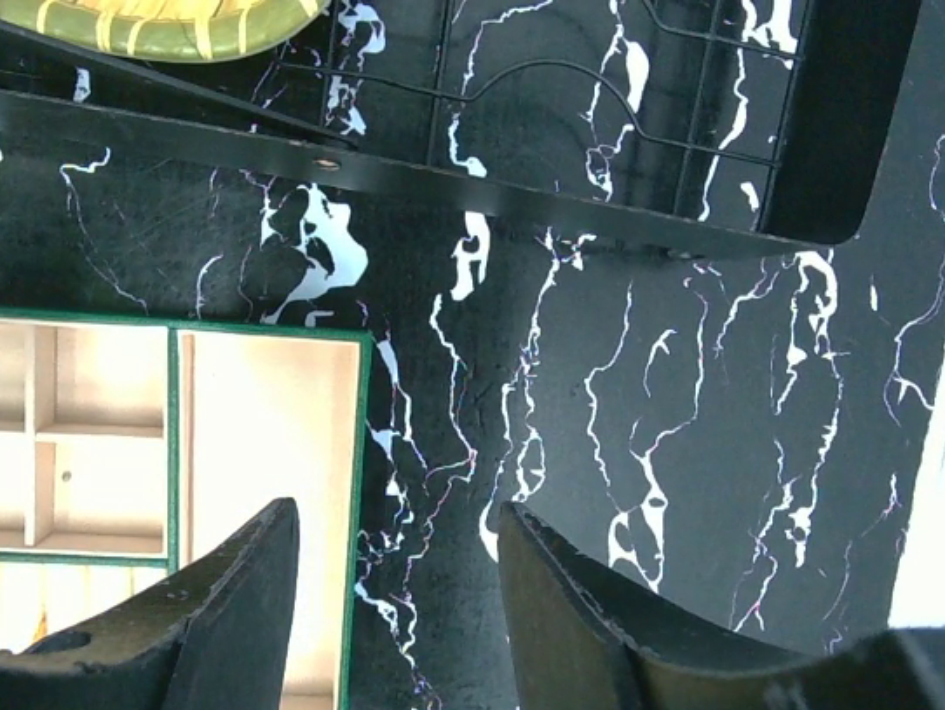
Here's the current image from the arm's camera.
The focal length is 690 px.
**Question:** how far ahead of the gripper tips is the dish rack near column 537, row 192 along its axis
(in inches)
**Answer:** approx. 3.5 in

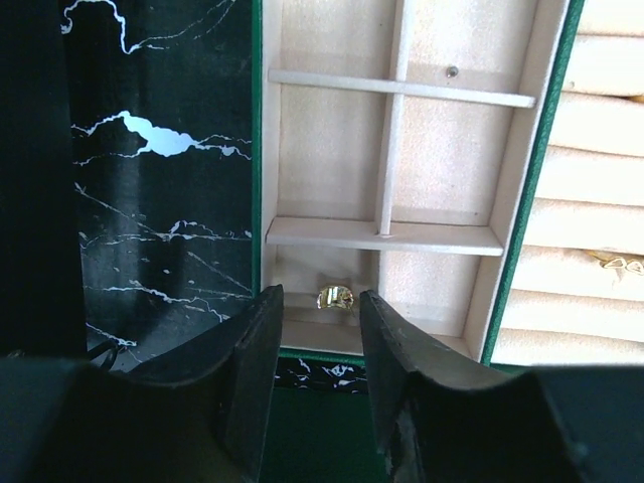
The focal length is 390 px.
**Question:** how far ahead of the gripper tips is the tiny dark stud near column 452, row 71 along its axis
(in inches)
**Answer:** approx. 1.7 in

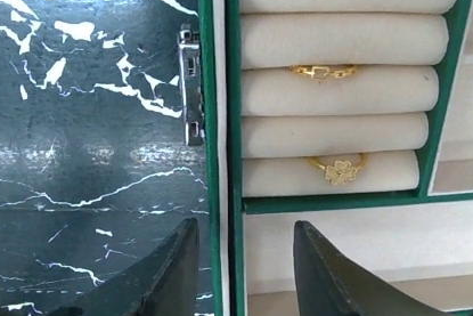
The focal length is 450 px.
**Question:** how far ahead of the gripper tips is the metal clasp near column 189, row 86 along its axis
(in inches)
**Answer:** approx. 0.8 in

